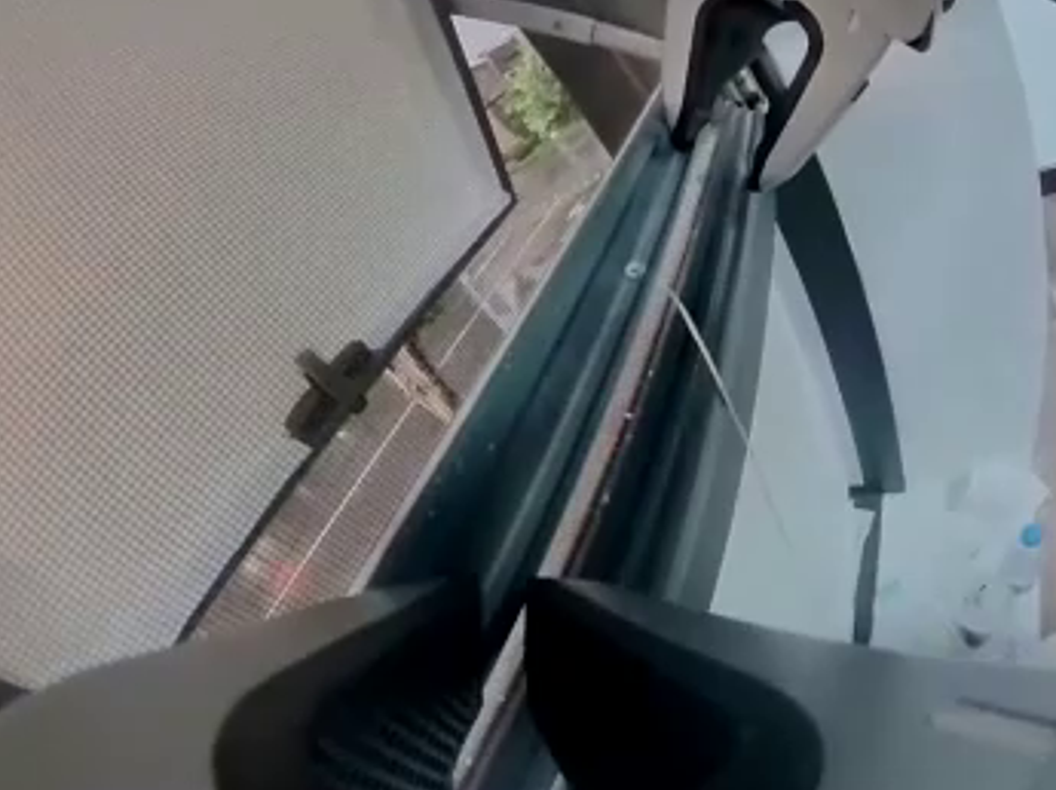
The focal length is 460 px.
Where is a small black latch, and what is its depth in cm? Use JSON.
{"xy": [335, 387], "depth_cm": 45.5}
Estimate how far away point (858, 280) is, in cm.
55.0
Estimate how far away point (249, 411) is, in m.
0.398
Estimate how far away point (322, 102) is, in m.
0.425
